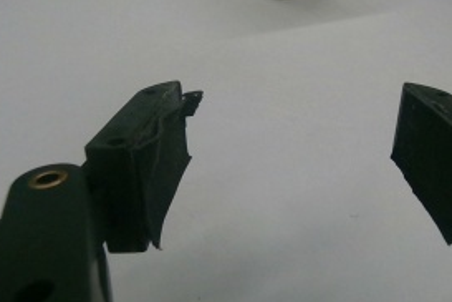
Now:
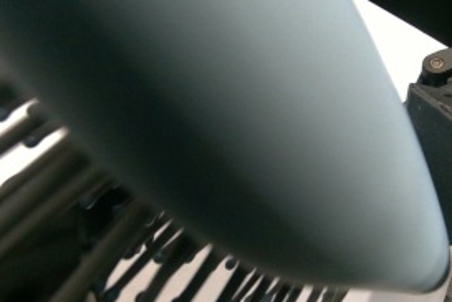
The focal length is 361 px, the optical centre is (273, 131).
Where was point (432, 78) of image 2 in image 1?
moved
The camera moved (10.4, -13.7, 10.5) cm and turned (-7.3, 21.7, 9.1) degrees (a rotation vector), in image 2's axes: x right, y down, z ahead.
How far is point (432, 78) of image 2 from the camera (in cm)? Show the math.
In image 1: it moved, so can't triangulate
Depth by eye ≈ 13.3 cm
